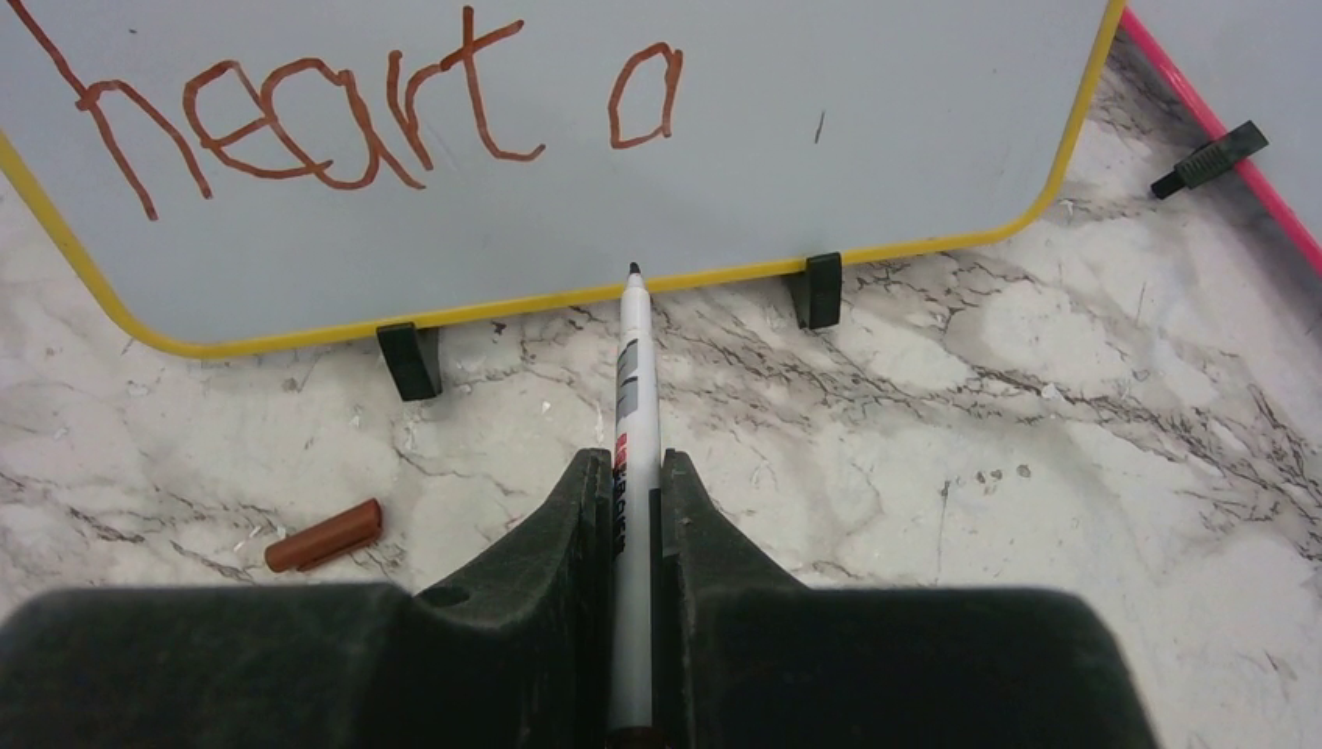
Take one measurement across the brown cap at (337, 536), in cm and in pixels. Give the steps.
Actual span ~ 4.2 cm
Edge pixels: (270, 567), (381, 516)
Span in pixels = sqrt((381 - 270)**2 + (567 - 516)**2) = 122 px
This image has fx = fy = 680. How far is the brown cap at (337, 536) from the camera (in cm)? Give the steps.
Distance from the camera = focal length * actual span / span in pixels = 680 * 4.2 / 122 = 23.4 cm
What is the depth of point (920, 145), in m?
0.238
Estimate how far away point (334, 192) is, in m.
0.214
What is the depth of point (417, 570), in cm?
25.2
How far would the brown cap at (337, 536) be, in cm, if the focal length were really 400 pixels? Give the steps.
Distance from the camera = focal length * actual span / span in pixels = 400 * 4.2 / 122 = 13.8 cm
